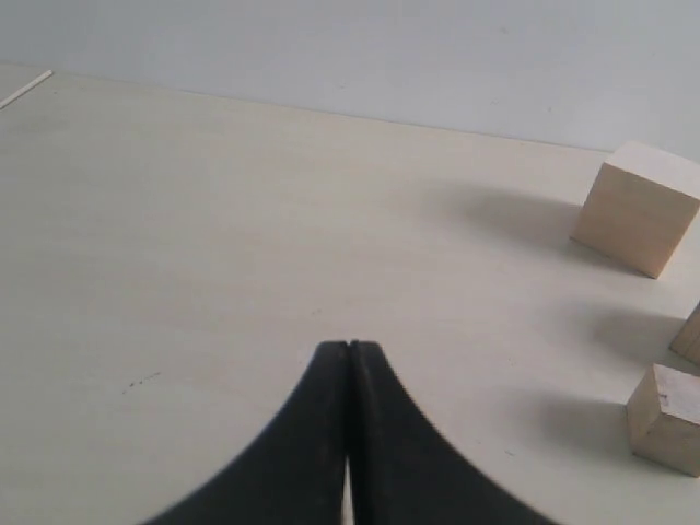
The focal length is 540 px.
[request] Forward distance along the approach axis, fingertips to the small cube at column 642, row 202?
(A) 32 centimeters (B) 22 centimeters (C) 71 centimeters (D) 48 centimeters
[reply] A
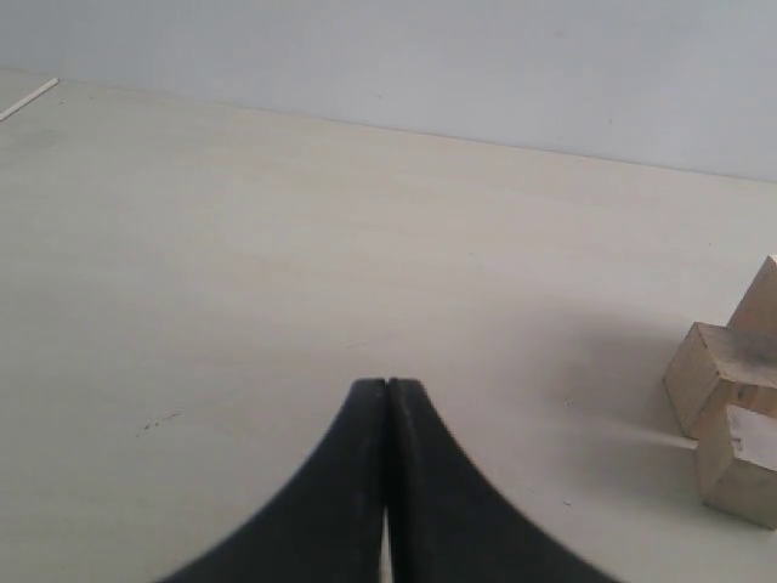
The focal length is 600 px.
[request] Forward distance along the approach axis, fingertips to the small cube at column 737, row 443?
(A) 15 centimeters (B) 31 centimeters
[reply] A
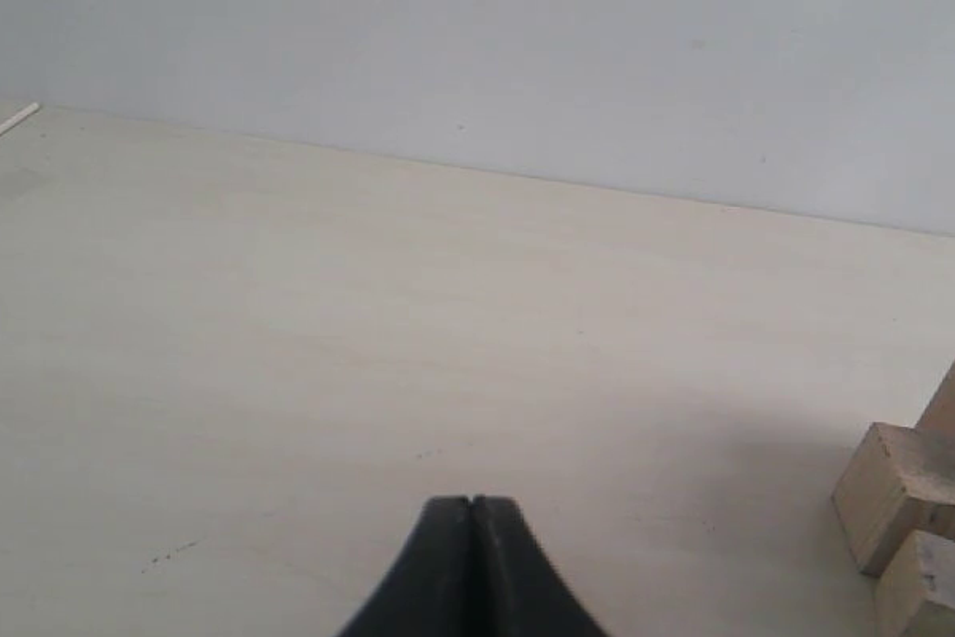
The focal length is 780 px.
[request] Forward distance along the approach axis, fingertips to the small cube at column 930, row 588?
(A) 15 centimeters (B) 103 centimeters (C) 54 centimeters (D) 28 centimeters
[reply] A
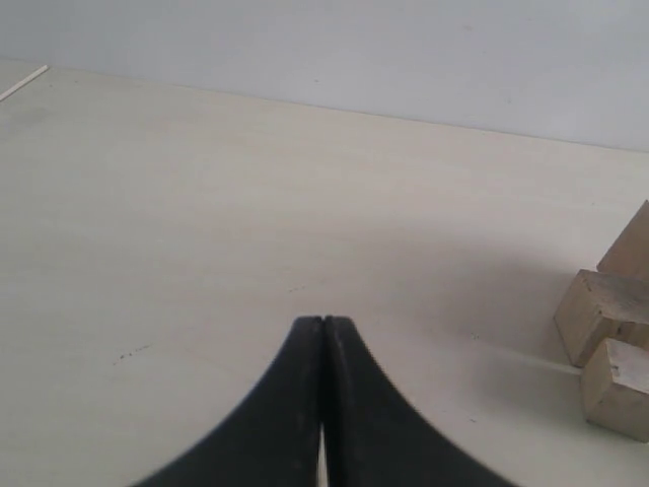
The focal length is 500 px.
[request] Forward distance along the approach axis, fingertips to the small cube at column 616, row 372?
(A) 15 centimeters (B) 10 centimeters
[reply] A
